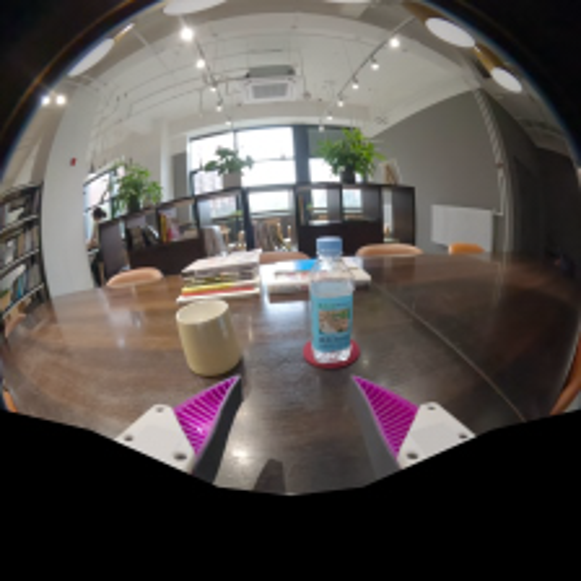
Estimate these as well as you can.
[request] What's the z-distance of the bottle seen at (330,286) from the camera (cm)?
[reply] around 28.2cm
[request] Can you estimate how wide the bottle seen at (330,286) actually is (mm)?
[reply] around 51mm
